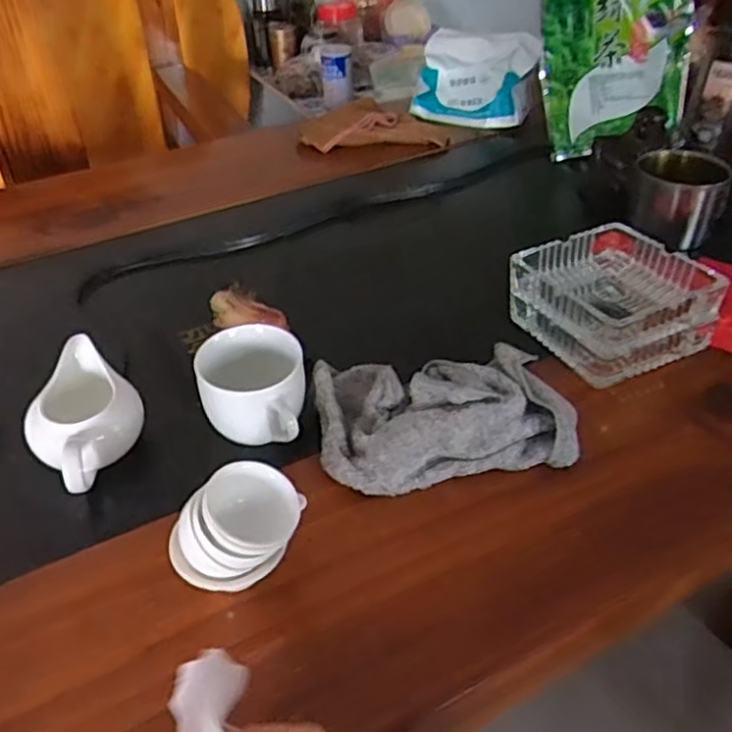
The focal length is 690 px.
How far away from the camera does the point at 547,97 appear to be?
34.31 inches

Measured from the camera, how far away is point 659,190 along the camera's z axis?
67.7 centimetres

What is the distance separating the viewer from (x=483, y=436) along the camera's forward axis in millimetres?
477

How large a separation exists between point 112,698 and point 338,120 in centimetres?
74.1

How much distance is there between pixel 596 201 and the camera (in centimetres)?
79.2

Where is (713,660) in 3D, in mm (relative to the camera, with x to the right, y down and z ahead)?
(536, 454, 1112)

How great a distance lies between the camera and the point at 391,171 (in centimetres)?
88.4

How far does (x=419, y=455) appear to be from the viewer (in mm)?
465

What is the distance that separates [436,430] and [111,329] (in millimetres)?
330

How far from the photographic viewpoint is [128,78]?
61.02 inches

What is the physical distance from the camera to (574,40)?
0.835 metres

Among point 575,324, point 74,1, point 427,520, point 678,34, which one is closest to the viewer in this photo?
point 427,520

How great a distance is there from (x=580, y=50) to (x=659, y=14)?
9.4 cm

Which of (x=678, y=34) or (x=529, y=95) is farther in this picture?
(x=529, y=95)

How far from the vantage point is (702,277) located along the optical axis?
0.549m

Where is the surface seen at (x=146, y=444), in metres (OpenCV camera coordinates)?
(-0.170, 0.061, 0.532)

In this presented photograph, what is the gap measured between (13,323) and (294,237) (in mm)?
294

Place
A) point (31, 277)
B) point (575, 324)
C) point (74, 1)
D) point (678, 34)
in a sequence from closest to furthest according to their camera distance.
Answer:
point (575, 324) < point (31, 277) < point (678, 34) < point (74, 1)

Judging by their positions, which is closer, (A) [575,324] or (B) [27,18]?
(A) [575,324]

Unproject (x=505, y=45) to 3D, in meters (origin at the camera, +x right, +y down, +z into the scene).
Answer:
(0.186, -0.426, 0.910)

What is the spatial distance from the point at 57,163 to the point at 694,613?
144.2 cm

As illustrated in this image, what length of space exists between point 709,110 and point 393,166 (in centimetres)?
37.4

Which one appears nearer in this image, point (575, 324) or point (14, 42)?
point (575, 324)
